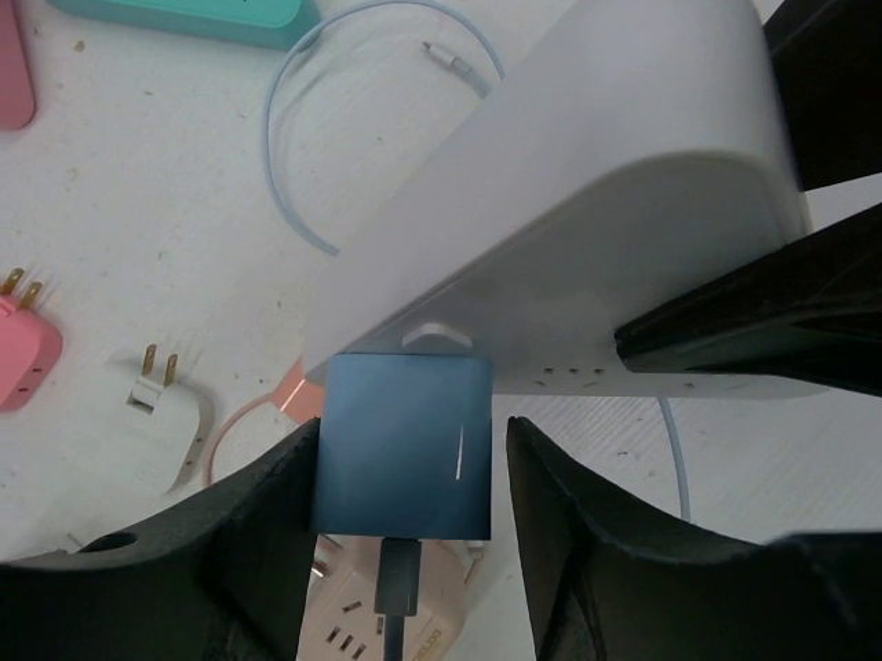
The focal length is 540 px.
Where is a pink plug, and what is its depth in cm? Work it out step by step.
Pixel: (21, 351)
Endpoints: (31, 284), (31, 397)
Size in pixels = 397 - 284 = 113 px
Real size ≈ 6.0 cm
Distance = focal length * real size / size in pixels = 540 * 6.0 / 113 = 28.7 cm
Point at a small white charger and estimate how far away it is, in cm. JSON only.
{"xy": [172, 413], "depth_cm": 26.7}
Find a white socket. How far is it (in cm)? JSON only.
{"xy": [579, 193], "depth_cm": 6.8}
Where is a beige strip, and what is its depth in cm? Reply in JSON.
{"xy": [448, 620], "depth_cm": 22.0}
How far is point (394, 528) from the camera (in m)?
0.118
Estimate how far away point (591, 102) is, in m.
0.067
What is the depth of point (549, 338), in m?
0.116
